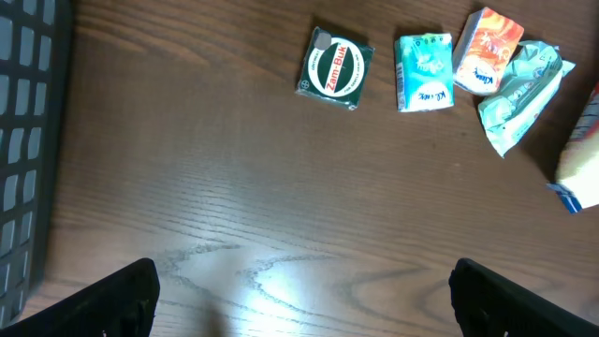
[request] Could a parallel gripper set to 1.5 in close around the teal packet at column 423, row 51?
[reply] no
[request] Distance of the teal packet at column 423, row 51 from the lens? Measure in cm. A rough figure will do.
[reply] 30
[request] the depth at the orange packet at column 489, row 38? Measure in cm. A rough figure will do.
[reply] 31
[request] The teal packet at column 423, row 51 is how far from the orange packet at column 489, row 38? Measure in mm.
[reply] 72
